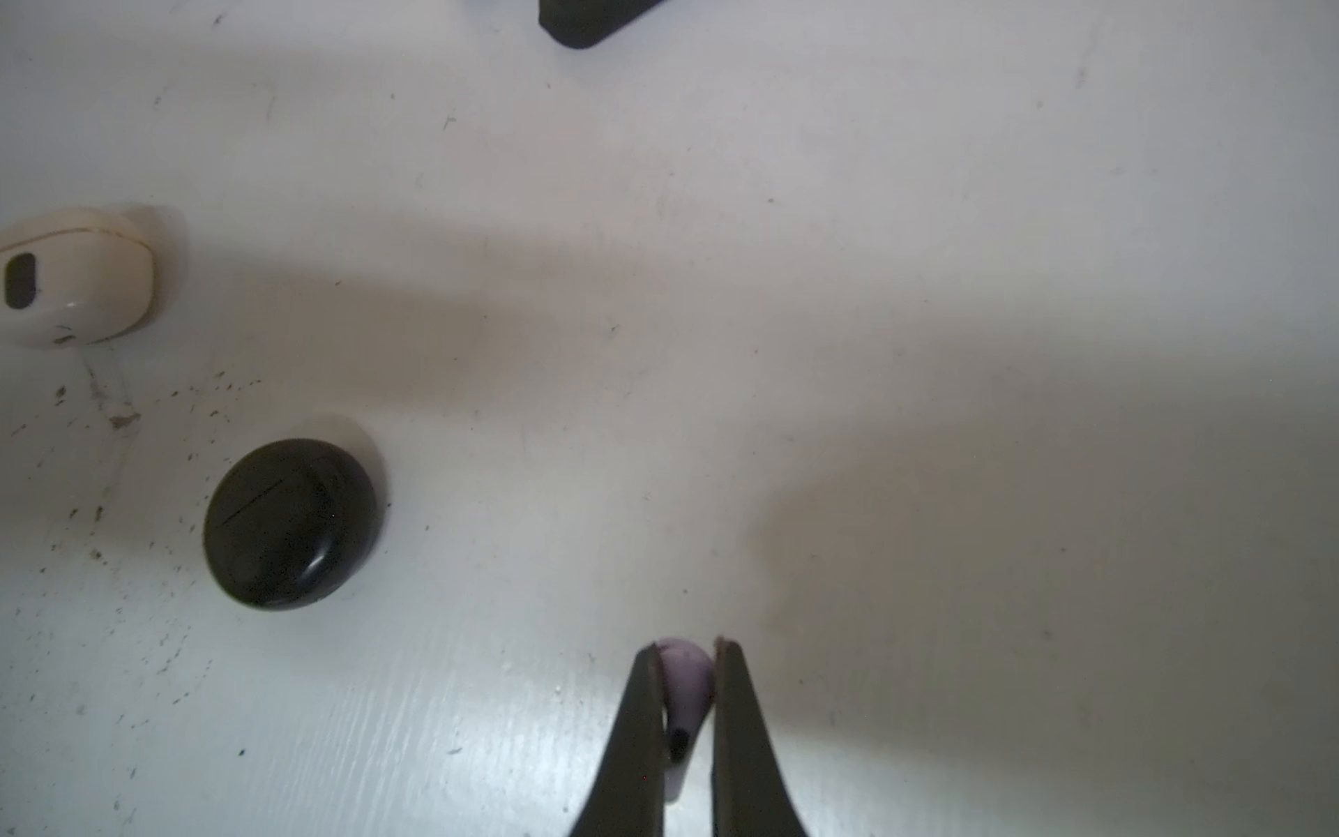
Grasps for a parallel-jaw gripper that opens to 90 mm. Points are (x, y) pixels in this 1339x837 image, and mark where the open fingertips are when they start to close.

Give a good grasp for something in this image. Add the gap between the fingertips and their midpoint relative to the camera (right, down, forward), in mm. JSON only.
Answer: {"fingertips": [[298, 643], [325, 409]], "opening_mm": 70, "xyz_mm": [-124, 36, 155]}

